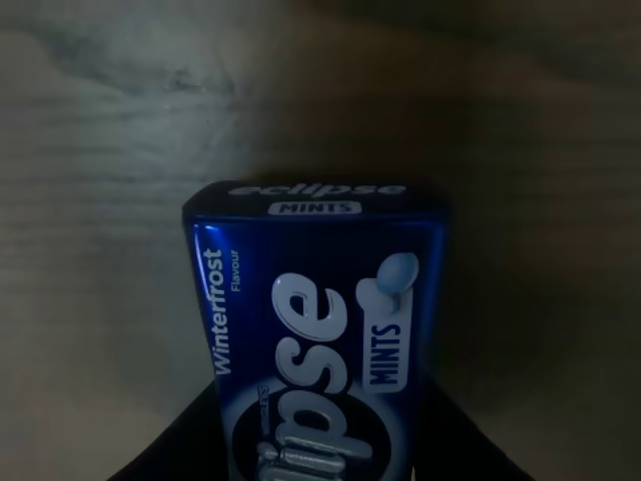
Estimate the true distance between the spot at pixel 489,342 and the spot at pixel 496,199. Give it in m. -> 0.03 m
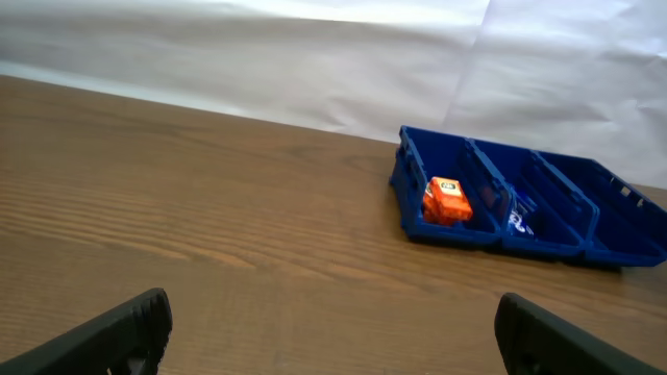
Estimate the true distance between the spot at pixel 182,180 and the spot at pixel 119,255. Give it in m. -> 0.13 m
